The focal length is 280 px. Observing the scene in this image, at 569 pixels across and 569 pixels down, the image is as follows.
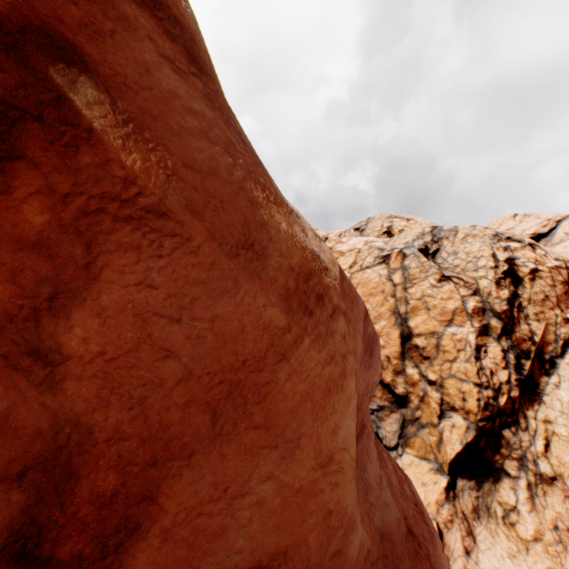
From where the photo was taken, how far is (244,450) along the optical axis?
6.85 feet

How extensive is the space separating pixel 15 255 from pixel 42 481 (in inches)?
47.7

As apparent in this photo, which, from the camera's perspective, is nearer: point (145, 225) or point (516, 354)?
point (145, 225)

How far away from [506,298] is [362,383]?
2008cm

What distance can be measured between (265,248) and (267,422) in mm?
1359

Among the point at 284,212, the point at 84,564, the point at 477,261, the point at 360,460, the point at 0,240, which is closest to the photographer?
the point at 0,240

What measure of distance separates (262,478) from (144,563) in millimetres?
867

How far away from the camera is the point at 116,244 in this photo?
159 centimetres

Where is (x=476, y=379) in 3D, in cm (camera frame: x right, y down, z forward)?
(1166, 576, 1731)

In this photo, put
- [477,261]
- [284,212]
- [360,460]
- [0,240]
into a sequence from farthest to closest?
[477,261] → [360,460] → [284,212] → [0,240]

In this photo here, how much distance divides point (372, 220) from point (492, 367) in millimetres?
61139

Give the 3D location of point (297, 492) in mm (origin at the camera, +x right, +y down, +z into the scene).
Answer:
(105, 1692, 2318)

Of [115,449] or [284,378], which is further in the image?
[284,378]

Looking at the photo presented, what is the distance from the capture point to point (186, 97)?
6.89 feet

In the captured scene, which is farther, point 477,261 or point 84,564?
point 477,261

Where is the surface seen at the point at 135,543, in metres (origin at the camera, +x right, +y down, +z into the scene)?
(-0.94, 1.64, 1.80)

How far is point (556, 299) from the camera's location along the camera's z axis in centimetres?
1964

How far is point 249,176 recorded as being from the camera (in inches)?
96.1

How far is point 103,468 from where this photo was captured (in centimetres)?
167

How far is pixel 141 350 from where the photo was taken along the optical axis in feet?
5.59

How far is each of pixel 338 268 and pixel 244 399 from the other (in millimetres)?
2110

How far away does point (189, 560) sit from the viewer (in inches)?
76.7

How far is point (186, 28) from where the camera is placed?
8.16 feet
